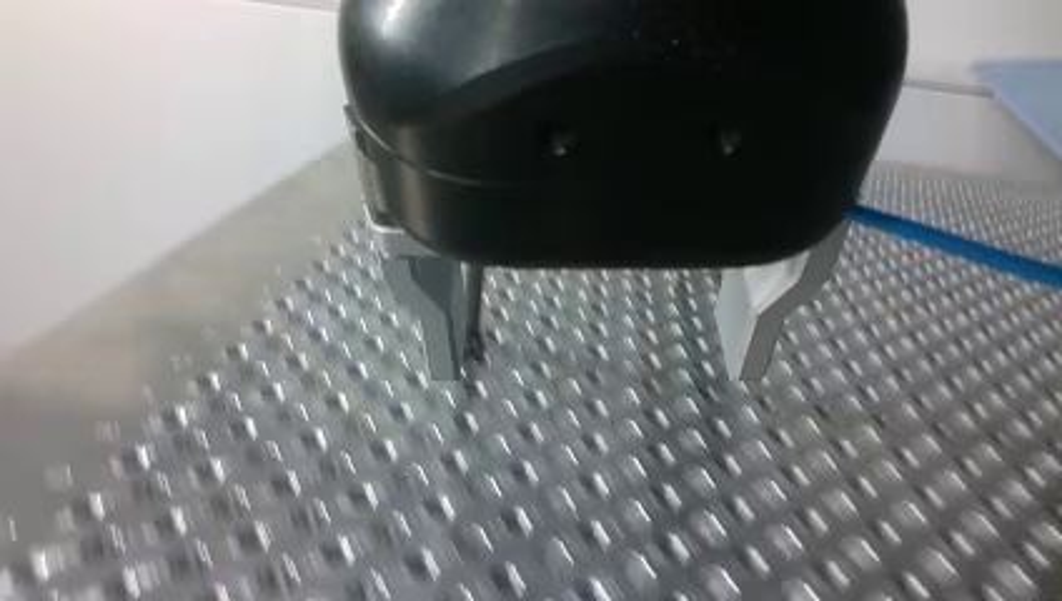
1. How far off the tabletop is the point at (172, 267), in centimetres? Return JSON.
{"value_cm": 0.0}
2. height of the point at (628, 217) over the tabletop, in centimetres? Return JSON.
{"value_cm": 10.5}
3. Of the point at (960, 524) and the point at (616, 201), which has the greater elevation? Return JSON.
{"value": "point at (616, 201)"}
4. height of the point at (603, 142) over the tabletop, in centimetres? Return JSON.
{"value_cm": 11.4}
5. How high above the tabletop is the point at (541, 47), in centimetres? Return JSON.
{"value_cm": 12.3}
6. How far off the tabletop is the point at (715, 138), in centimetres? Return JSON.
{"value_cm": 11.6}
